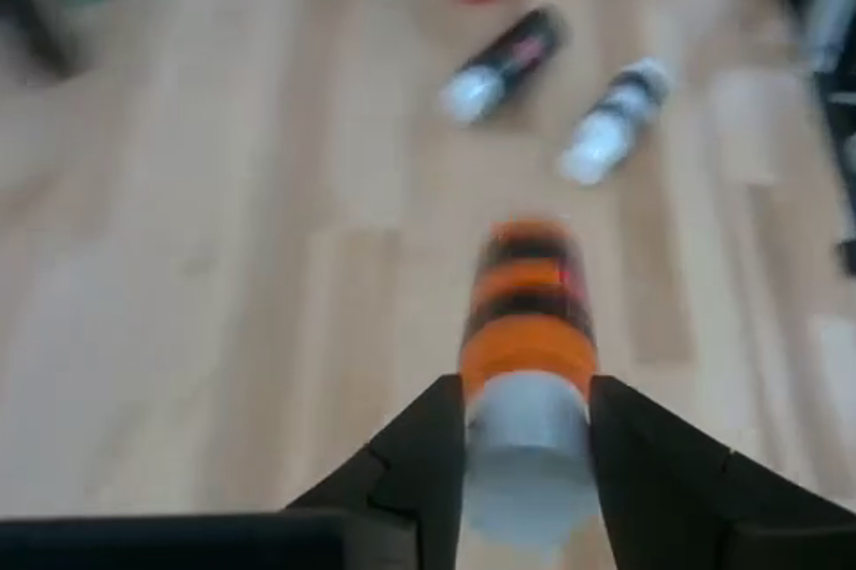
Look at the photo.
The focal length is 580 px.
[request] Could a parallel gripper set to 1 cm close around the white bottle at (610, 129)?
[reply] Nope
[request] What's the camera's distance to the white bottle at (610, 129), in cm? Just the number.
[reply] 35.7
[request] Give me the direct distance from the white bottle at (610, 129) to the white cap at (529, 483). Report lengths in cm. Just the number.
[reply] 30.0
